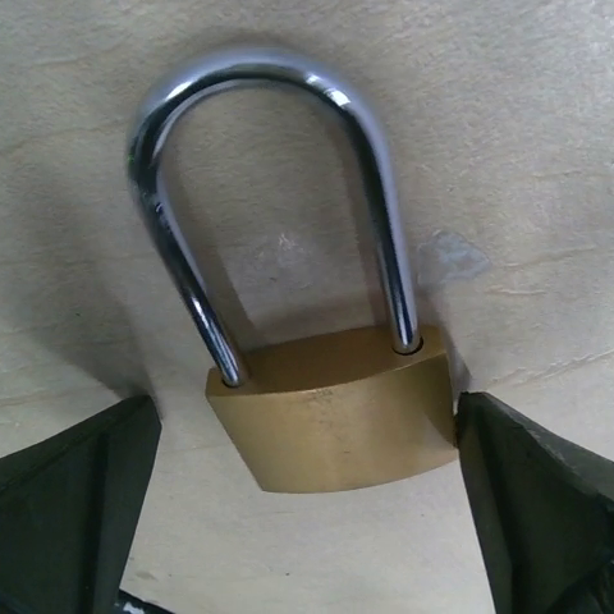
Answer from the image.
For my lab report, what is the width of the brass padlock at column 330, row 403, in centimeters? Return JSON. Answer: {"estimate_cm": 4.8}
Identify the one closer to the camera: the brass padlock at column 330, row 403 or the shackle at column 239, row 67. Return JSON. Answer: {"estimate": "shackle"}
